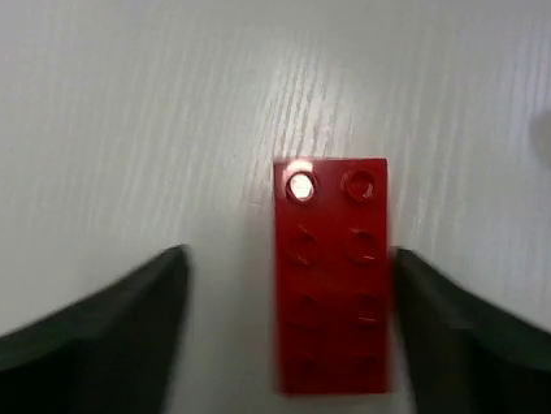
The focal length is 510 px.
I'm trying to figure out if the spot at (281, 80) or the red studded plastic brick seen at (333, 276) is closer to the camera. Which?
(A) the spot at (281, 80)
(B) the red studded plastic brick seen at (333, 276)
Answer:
(B)
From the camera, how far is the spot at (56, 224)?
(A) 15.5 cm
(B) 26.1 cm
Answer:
(A)
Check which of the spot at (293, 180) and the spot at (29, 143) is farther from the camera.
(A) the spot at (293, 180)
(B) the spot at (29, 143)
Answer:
(B)
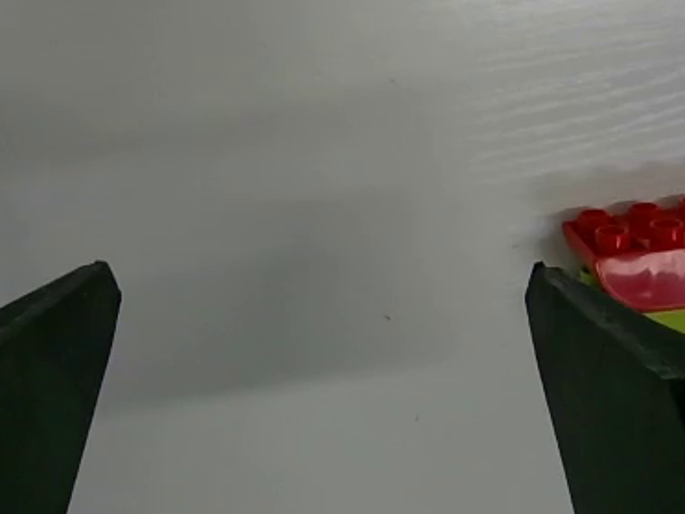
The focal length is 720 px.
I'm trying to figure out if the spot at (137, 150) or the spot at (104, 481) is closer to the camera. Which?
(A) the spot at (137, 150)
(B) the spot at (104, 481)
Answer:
(A)
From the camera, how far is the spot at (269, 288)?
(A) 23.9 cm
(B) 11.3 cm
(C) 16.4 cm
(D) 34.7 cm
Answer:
(A)
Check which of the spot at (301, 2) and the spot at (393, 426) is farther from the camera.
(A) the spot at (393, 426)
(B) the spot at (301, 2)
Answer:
(A)
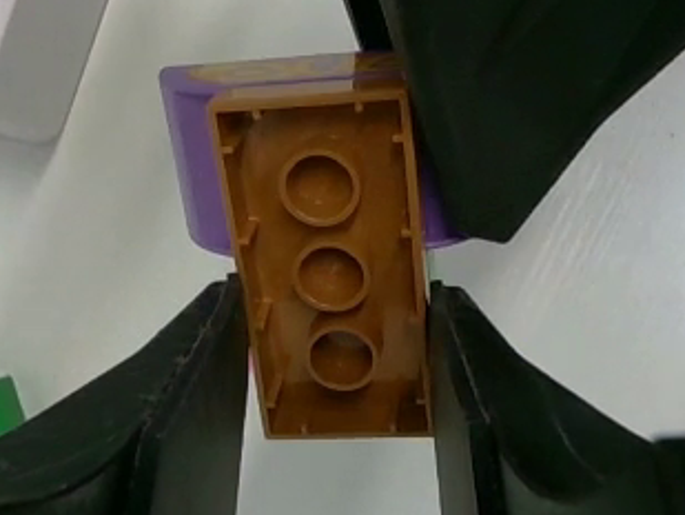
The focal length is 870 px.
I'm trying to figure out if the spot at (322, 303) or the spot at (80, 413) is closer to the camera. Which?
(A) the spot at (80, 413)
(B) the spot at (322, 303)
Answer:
(A)
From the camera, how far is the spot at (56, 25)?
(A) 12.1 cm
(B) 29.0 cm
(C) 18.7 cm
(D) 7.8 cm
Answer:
(B)
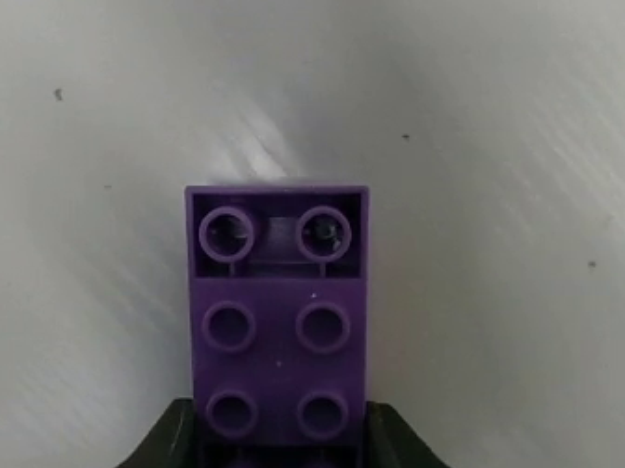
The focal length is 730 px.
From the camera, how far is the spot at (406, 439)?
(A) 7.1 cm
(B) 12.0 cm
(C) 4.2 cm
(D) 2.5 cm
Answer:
(B)
